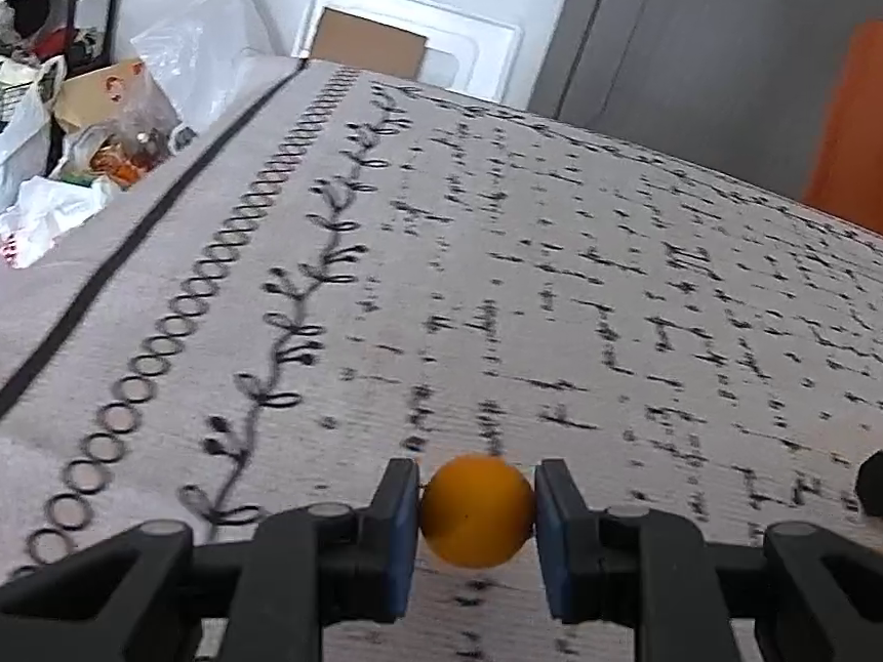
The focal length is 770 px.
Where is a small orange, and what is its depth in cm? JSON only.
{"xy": [479, 502], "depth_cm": 13.0}
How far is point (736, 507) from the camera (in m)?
0.222
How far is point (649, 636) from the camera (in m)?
0.070
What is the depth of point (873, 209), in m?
0.715
